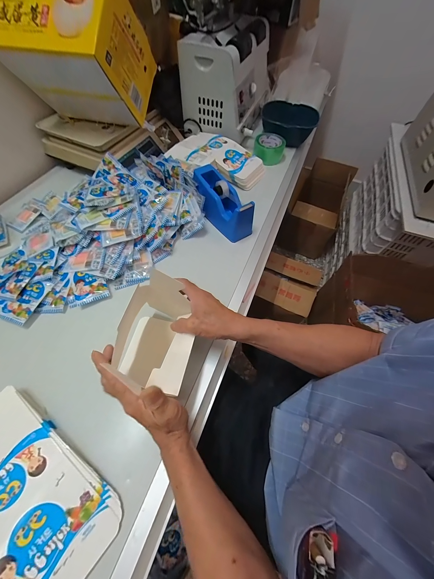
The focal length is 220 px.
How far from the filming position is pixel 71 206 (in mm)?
525

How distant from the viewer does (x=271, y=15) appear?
3.464 feet

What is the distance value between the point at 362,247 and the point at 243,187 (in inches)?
25.81

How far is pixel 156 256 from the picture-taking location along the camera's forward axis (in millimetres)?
534

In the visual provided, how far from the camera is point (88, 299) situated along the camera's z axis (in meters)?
0.46

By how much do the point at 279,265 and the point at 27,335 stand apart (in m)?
0.91

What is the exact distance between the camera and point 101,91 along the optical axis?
533 mm

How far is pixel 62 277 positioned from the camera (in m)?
0.48

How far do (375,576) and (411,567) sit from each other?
4.1cm

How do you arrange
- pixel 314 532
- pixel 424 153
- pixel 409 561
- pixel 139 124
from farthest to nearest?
pixel 424 153 > pixel 139 124 > pixel 314 532 > pixel 409 561

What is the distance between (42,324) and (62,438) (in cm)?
23.2

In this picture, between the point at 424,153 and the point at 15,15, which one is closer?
the point at 15,15

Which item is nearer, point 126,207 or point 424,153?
point 126,207

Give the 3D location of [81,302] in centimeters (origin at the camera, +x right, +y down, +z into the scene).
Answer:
(-28.0, 2.8, 45.2)

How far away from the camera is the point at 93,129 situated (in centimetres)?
65.8

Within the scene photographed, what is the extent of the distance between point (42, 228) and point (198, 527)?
66.8 centimetres

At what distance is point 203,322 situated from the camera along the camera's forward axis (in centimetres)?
33.4

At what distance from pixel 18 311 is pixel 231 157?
0.69 m

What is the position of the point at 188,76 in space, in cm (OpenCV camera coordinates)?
(-8.7, -65.9, 67.7)

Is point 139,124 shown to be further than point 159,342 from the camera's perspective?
Yes

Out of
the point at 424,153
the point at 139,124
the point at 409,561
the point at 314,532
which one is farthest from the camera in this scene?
the point at 424,153

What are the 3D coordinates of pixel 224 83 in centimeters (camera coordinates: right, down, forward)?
(2.2, -61.0, 65.0)

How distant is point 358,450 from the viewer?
0.20m
